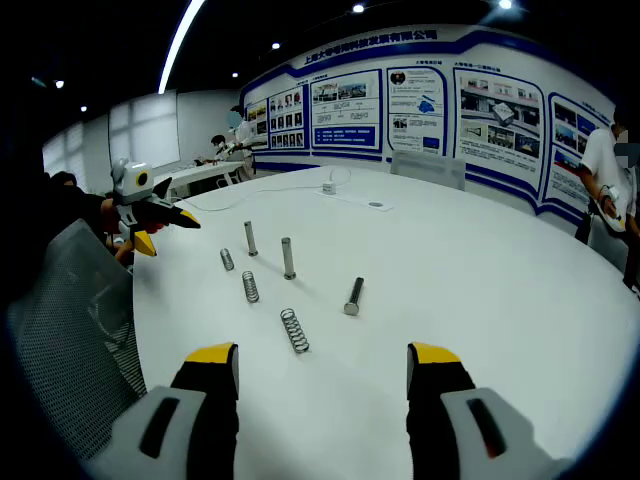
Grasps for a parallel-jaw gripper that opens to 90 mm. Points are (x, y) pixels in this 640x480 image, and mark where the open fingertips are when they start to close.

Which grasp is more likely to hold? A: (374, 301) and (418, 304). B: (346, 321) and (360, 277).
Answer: B

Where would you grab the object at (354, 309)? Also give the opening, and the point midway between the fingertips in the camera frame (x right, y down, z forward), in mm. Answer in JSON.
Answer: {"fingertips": [[342, 295], [368, 299]], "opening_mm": 31, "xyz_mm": [37, 58, 243]}

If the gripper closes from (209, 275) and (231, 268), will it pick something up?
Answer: No

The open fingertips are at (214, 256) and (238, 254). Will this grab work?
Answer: Yes

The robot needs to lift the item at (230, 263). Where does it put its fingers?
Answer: [[216, 264], [237, 257]]

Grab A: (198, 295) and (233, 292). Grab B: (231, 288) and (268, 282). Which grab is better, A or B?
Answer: B

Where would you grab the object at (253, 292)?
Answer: [[228, 290], [271, 280]]

